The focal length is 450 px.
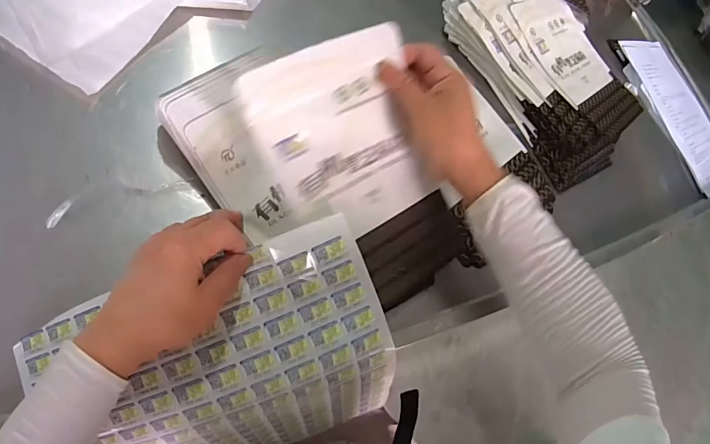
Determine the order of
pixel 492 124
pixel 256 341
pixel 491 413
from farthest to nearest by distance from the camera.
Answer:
pixel 491 413 > pixel 492 124 > pixel 256 341

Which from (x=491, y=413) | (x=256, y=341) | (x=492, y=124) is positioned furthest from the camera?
(x=491, y=413)

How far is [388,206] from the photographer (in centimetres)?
37.8

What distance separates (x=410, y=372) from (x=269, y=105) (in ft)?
3.133

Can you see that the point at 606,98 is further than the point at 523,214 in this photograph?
Yes

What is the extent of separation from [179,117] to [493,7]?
404 mm

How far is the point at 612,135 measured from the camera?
506mm

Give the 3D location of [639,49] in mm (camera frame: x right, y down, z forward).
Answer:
(554, -320, 690)

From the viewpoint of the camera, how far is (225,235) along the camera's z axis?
1.015 ft

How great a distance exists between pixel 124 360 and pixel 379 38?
300mm

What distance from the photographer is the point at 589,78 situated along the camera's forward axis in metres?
0.550

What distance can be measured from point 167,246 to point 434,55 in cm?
25.1

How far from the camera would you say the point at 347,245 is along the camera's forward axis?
343mm

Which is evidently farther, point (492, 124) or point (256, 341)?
point (492, 124)

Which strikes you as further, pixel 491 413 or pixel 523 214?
pixel 491 413

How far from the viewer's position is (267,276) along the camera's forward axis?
1.106 feet

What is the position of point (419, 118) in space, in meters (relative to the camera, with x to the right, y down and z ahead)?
(0.052, -0.082, 0.353)

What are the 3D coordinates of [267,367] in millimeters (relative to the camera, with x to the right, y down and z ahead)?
(-63, 109, 322)

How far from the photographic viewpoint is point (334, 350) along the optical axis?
13.33 inches

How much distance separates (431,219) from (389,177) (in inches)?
2.15

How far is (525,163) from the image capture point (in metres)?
0.489

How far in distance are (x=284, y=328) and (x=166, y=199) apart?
0.161 metres

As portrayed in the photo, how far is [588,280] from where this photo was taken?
31.7 centimetres
